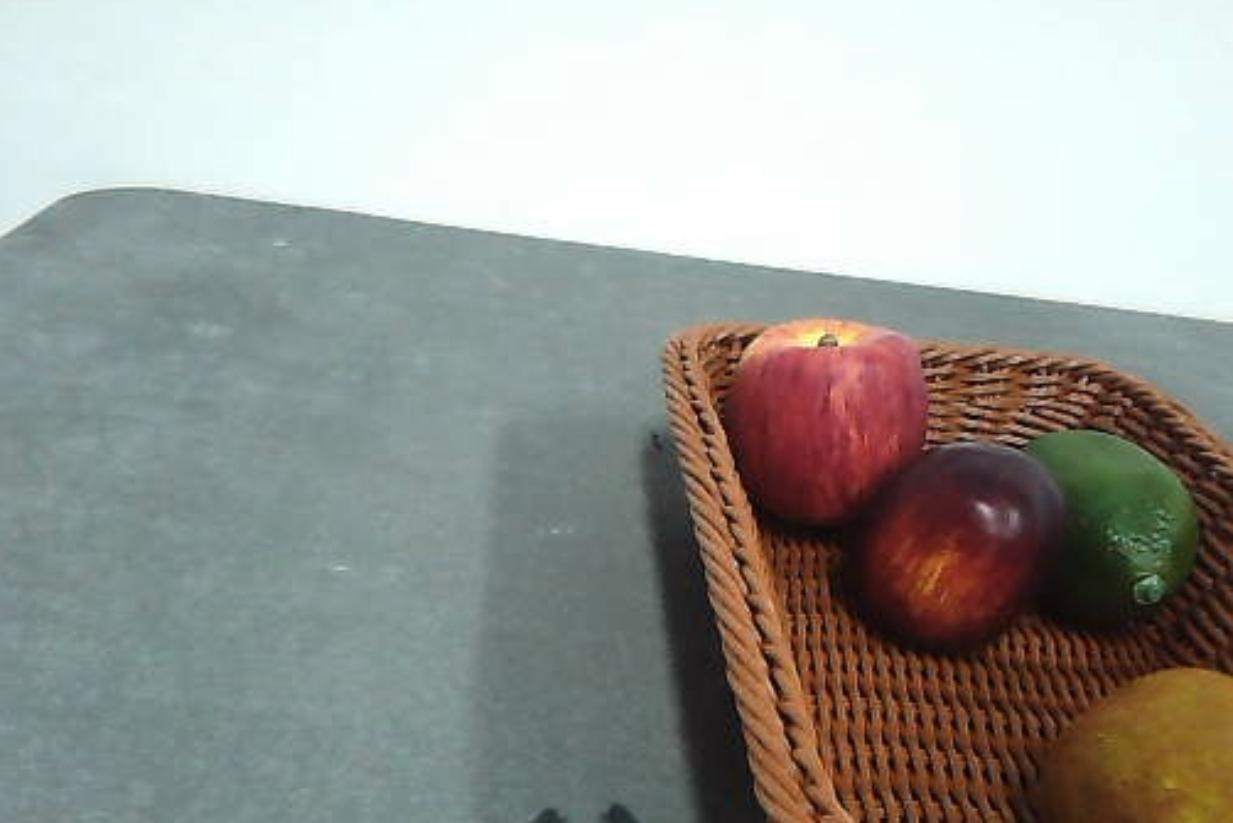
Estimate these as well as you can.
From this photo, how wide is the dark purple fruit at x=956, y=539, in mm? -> 70 mm.
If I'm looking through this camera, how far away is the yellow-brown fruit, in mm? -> 250 mm.
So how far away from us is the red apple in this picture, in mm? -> 370 mm.
